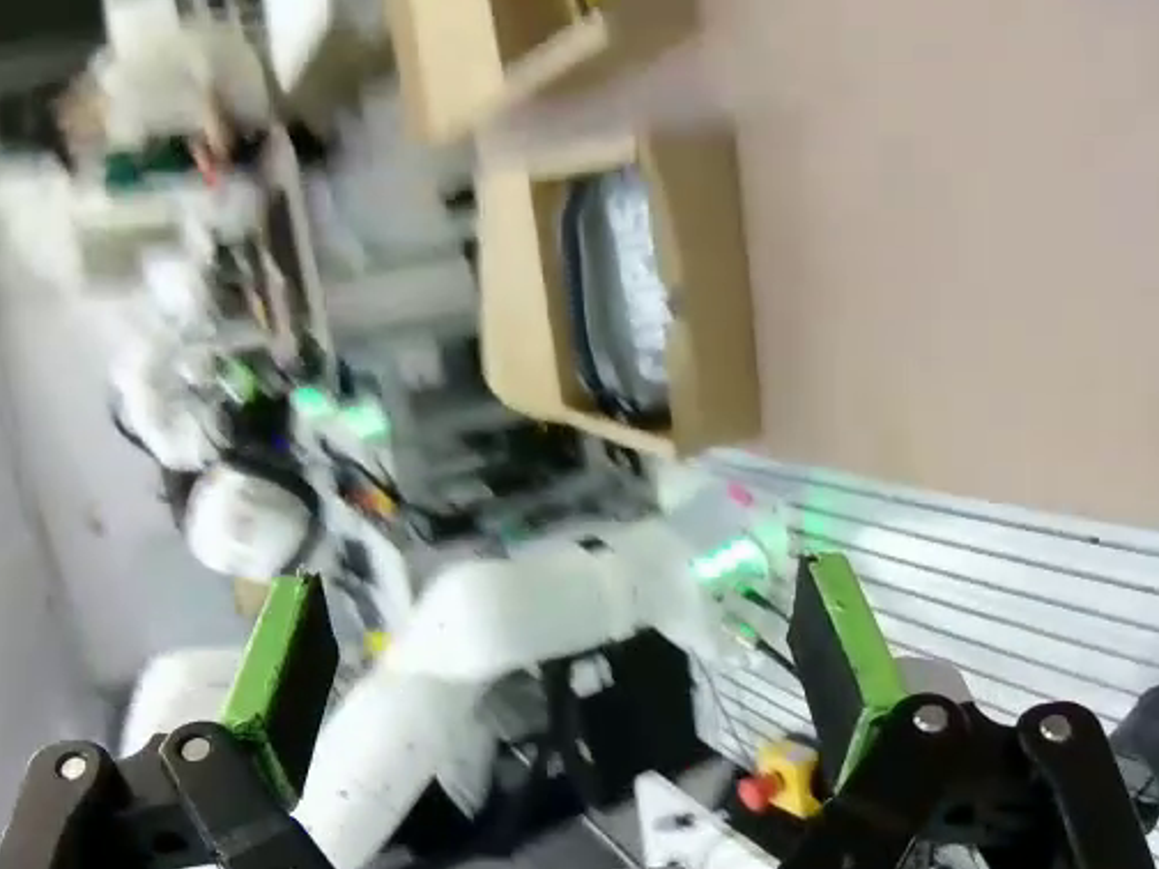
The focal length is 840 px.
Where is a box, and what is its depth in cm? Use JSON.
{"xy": [691, 171], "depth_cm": 59.7}
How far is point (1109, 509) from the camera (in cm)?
37.8
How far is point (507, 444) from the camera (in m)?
2.82
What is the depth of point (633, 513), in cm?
280.1
